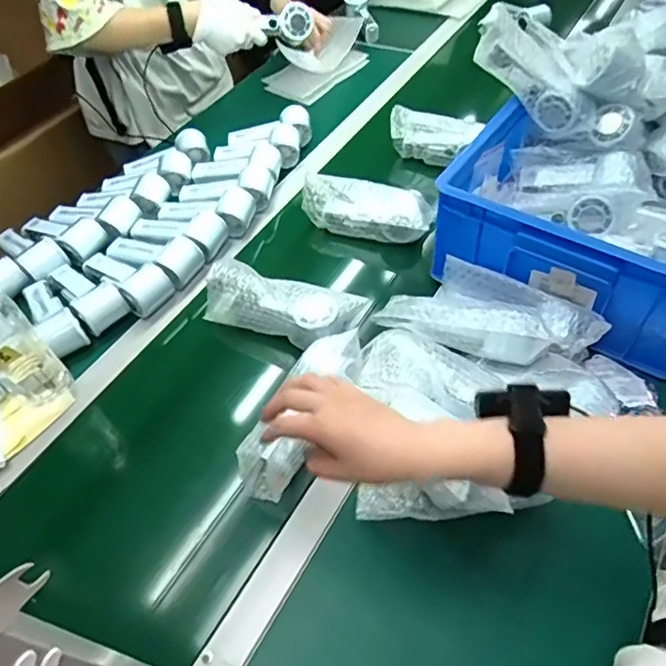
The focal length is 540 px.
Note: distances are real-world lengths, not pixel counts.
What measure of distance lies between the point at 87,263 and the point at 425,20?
96.1cm

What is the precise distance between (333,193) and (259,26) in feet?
1.13

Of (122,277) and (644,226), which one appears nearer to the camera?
(644,226)

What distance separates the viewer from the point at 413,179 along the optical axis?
991mm

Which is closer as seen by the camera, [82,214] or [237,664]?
[237,664]

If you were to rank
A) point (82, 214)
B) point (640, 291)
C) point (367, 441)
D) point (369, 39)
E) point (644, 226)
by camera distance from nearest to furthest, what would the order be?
point (367, 441)
point (640, 291)
point (644, 226)
point (82, 214)
point (369, 39)

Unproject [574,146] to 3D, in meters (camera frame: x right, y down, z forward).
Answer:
(0.332, -0.256, 0.737)

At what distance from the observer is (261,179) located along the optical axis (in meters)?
0.87

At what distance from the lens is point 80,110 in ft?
3.58

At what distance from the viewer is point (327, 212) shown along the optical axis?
2.706 ft

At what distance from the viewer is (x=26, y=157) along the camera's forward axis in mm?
1076

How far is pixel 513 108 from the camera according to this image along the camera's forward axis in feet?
2.46

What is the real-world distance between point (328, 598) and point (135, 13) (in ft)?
2.87

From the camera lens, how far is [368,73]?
4.290 ft

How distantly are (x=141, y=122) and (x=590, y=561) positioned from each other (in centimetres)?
103.8

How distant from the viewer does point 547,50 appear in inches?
29.10

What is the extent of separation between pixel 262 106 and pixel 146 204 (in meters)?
0.43

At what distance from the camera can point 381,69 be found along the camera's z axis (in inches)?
50.31

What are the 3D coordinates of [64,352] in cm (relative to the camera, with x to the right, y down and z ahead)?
(-34.8, 2.6, 69.5)

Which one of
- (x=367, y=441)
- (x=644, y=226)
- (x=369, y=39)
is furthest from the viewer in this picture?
(x=369, y=39)

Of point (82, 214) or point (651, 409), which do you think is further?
point (82, 214)

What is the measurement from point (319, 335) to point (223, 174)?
0.42 meters

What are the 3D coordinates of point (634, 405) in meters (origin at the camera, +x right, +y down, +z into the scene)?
(0.339, 0.082, 0.604)
